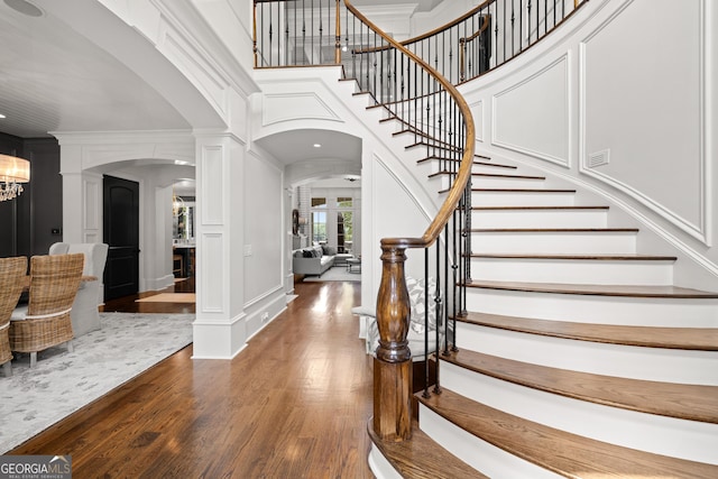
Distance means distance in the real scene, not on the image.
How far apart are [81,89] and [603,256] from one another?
5121 millimetres

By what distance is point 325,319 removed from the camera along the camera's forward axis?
15.3 ft

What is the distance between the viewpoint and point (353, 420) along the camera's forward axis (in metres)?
2.12

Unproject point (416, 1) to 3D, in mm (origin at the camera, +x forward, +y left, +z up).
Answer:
(6258, -1107, 4557)

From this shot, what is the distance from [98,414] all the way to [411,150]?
3.42 m

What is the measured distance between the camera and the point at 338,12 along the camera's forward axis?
12.4 feet

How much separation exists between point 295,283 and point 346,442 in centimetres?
628

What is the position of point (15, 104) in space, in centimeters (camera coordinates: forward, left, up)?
(409, 431, 169)

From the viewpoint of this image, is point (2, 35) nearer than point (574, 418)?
No

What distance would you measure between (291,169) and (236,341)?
3319mm

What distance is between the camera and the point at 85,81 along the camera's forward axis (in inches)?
132

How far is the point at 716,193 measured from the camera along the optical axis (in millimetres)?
1837

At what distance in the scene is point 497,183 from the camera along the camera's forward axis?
321 cm

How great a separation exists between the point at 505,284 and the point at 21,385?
3.72 m

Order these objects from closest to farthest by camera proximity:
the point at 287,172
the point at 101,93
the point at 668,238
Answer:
the point at 668,238
the point at 101,93
the point at 287,172

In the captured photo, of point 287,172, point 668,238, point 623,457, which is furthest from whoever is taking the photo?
point 287,172

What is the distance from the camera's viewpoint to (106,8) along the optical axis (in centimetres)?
167

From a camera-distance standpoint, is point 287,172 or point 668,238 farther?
point 287,172

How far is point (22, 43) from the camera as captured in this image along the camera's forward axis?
271cm

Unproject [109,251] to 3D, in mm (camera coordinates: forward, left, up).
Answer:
(5918, 4523, -224)

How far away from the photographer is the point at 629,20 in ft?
8.06

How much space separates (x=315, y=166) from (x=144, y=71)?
138 inches

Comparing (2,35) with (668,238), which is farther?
(2,35)
